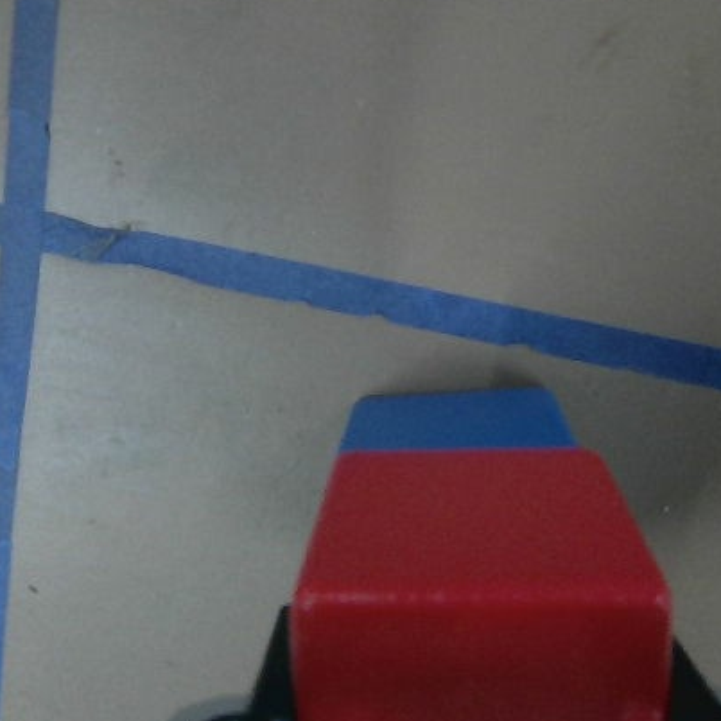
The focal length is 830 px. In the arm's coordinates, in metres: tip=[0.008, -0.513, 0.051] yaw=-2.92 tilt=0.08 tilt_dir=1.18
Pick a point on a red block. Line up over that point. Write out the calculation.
Red block: pixel (479, 614)
Going straight down, the gripper lands at: (458, 536)
Gap right in the picture ≈ 0.002 m
Gap up in the picture ≈ 0.027 m (measured parallel to the ground, though from here the point appears below the landing spot)
Picture right, in the arm's axes = (cos(yaw), sin(yaw)) = (cos(-2.92), sin(-2.92)) = (-0.976, -0.220)
Picture up, in the arm's axes = (-sin(yaw), cos(yaw)) = (0.220, -0.976)
Move = gap right × picture right + gap up × picture up = 0.002 × (-0.976, -0.220) + 0.027 × (0.220, -0.976) = (0.004, -0.027) m
Goal = tip + move = (0.008, -0.513) + (0.004, -0.027) = (0.012, -0.540) m
Distance to move = √(0.004² + (-0.027)²) = 0.027 m
Already lined up (within 0.02 m)? 0.027 ≥ 0.02, so no
